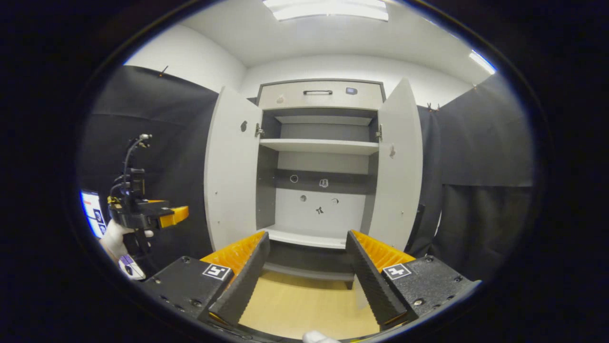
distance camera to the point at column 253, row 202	60.0 cm.
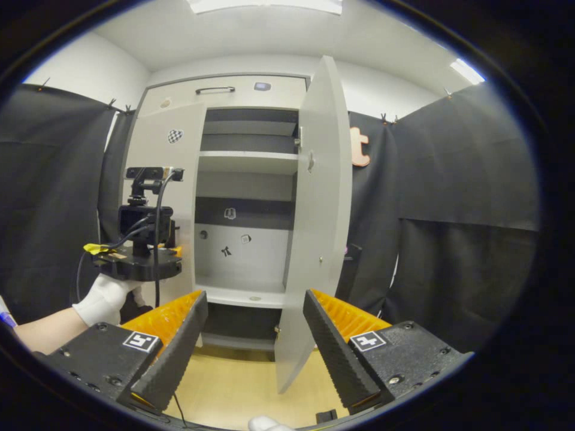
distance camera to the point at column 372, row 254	109.5 cm.
